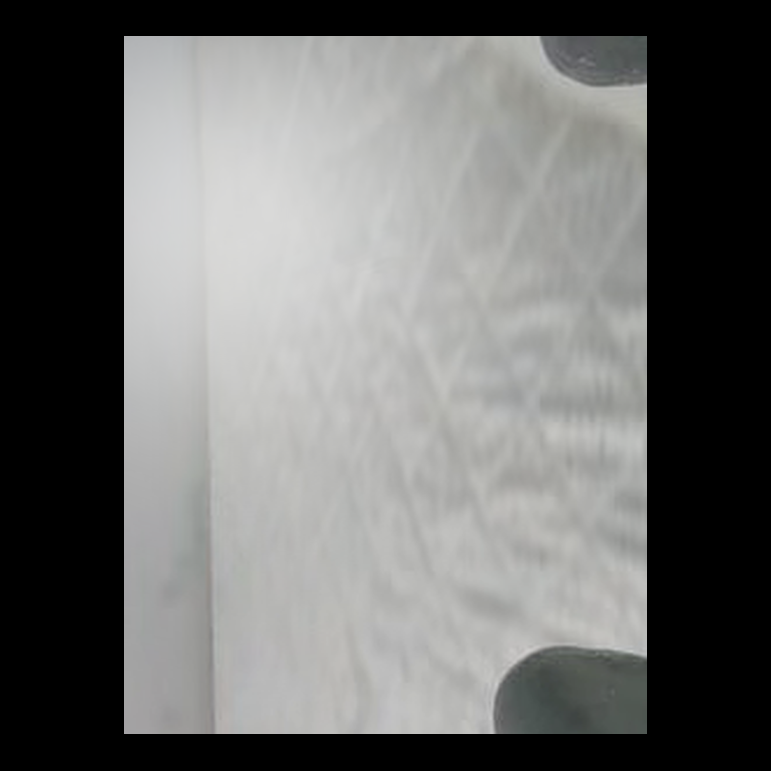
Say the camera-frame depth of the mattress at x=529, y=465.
It's about 61.7 centimeters away.

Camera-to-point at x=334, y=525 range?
93.9 centimeters.

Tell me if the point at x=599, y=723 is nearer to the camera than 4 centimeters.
No.

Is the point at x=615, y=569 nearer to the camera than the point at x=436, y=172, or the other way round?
Closer: the point at x=615, y=569

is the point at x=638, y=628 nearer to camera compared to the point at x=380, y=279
Yes.

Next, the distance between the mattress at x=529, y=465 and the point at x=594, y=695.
Roughly 53.5 centimeters in a straight line.

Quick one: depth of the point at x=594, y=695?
It's about 8.7 centimeters away.

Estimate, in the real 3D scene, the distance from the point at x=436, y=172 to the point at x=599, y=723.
Somewhere around 68.5 centimeters.

